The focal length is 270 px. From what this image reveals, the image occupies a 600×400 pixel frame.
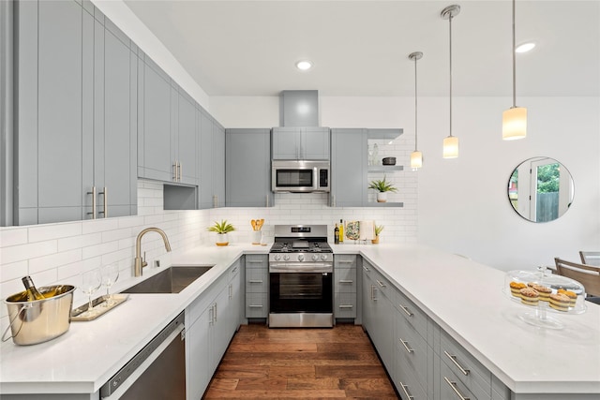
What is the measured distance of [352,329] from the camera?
3090mm

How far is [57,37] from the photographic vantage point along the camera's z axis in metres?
1.07

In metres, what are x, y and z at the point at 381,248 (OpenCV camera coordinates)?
(0.96, 0.58, 3.23)

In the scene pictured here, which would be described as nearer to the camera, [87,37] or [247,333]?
[87,37]

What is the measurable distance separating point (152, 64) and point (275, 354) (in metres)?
2.62

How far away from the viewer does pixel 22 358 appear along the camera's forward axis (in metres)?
1.00

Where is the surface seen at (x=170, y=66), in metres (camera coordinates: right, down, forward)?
(-1.23, -1.27, 2.58)

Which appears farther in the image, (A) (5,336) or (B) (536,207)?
(B) (536,207)

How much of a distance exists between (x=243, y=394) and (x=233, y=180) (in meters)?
2.27

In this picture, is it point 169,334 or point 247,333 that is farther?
point 247,333

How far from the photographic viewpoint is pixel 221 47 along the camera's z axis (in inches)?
96.4

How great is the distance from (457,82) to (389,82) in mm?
809

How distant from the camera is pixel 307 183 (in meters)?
3.39

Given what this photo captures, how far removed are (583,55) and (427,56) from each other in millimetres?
1530

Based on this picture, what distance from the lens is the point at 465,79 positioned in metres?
3.11

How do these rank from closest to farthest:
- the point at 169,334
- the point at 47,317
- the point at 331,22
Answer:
1. the point at 47,317
2. the point at 169,334
3. the point at 331,22

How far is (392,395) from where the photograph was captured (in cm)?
206

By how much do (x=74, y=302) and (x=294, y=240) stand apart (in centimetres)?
244

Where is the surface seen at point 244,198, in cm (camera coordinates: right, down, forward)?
(-71, -2, 346)

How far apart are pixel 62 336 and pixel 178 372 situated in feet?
2.04

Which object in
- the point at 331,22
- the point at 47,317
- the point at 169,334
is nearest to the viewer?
the point at 47,317

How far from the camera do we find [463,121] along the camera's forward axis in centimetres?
367

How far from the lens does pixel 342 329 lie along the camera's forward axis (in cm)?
309
